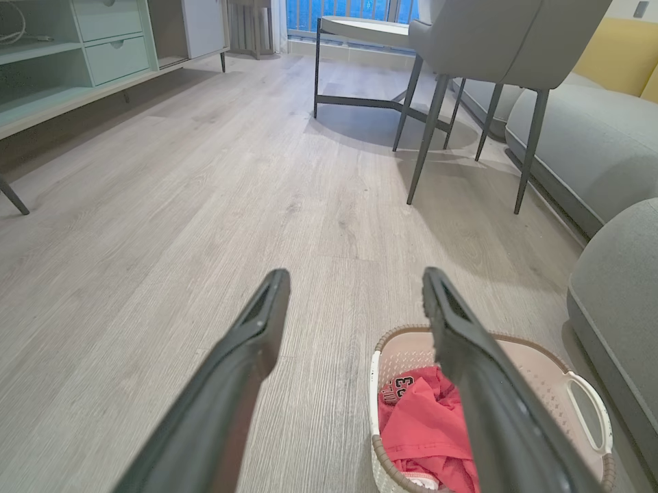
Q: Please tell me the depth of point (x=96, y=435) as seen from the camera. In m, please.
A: 0.534 m
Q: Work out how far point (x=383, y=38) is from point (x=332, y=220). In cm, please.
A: 90.7 cm
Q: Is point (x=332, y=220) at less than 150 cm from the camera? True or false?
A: True
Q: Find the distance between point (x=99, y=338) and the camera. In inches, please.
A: 26.6 in
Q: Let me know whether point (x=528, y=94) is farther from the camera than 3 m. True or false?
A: False
